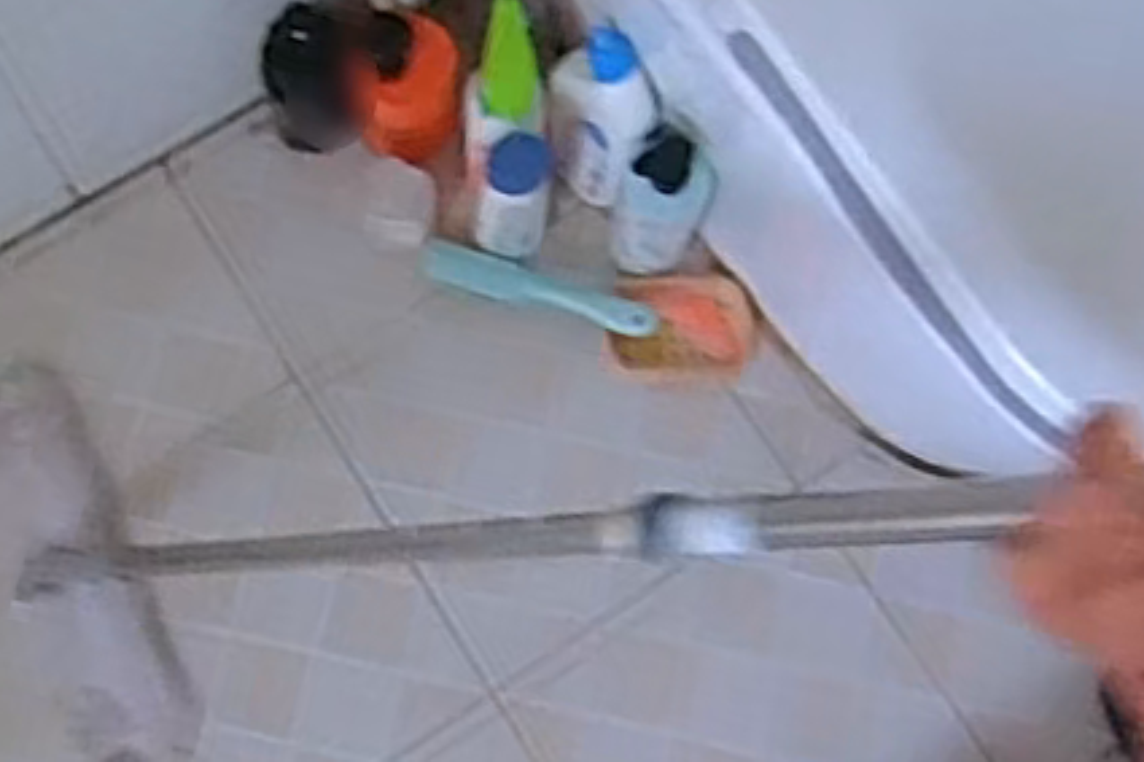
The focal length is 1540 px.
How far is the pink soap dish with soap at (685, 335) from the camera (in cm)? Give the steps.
Edge pixels: (606, 337), (757, 337)
Physical span ≈ 12.8 cm
Apparent span = 757 - 606 = 151 px
Depth = focal length · physical span / apparent span = 1540 · 12.8 / 151 = 130.5 cm
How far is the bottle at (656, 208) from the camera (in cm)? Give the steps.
Edge pixels: (683, 128), (620, 273)
Physical span ≈ 12.6 cm
Apparent span = √((683 - 620)² + (273 - 128)²) = 158 px
Depth = focal length · physical span / apparent span = 1540 · 12.6 / 158 = 122.8 cm
